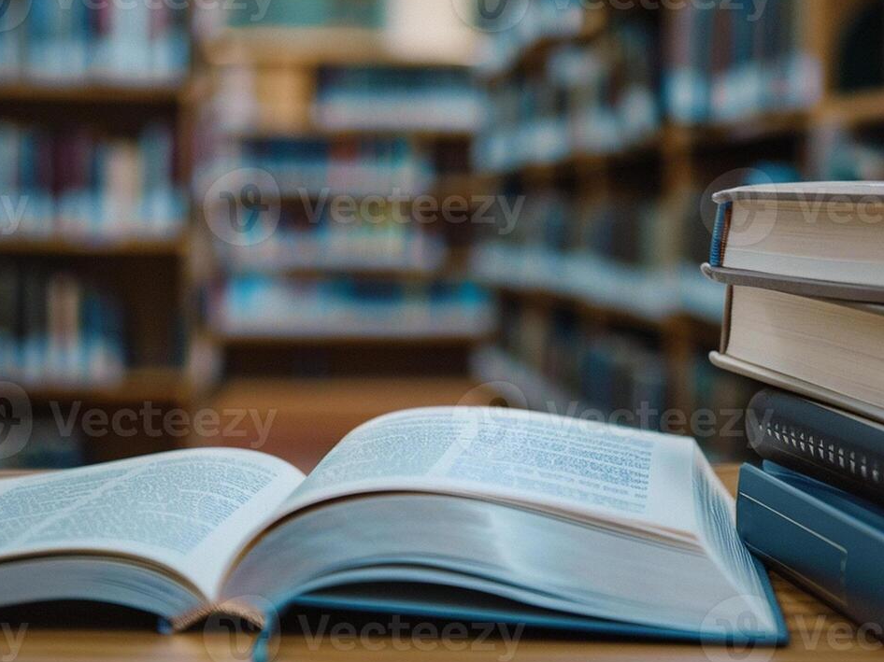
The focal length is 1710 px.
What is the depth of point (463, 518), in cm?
67.7
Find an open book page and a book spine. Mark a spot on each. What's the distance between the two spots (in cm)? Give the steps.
Open book page: pixel (517, 465), depth ≈ 69.9 cm
Book spine: pixel (850, 454), depth ≈ 69.0 cm
Offset across the image ≈ 13.5 cm
Depth offset = 69.9 − 69.0 = 0.9 cm
Distance = √(offset across the image² + depth offset²) = √(13.5² + 0.9²) = 13.5 cm
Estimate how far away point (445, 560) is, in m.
0.67
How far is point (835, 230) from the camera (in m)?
0.70
